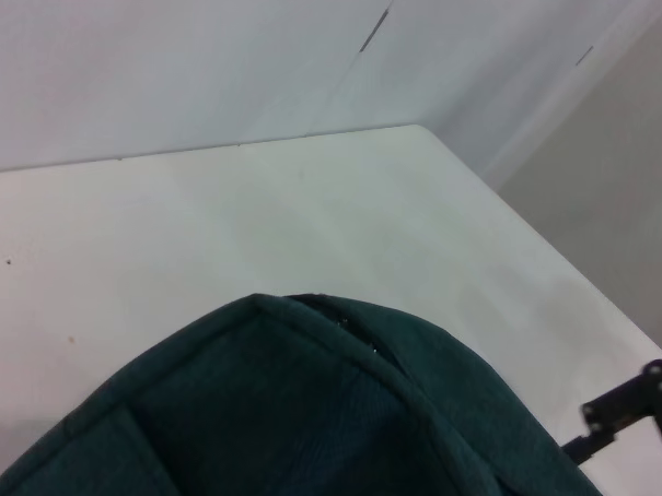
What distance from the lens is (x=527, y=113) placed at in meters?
1.19

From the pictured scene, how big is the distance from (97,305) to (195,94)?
0.18 meters

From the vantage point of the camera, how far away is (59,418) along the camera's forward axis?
1.075ft

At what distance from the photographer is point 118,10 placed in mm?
372

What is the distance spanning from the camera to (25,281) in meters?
0.37

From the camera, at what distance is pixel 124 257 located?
1.401ft

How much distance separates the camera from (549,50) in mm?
981

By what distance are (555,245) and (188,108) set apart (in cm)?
114.2

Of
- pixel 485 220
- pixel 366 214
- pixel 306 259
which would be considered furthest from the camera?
pixel 485 220

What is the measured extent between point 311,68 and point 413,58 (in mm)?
163

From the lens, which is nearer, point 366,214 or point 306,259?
point 306,259

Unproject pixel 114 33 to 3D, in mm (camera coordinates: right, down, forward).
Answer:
(-125, -124, 384)

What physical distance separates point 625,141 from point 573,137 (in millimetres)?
99

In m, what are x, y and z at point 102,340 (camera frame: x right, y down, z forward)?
(-0.128, 0.052, 0.373)

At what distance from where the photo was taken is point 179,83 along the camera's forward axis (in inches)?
18.26

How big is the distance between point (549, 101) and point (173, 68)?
93.8 cm

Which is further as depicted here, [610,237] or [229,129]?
[610,237]

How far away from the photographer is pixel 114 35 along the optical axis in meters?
0.39

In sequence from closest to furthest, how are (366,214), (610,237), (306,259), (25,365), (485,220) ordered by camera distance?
1. (25,365)
2. (306,259)
3. (366,214)
4. (485,220)
5. (610,237)

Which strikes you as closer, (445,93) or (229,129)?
(229,129)

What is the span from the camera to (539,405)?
579mm

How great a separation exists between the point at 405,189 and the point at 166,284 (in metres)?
0.36

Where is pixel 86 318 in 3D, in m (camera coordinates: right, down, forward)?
(-0.139, 0.040, 0.378)
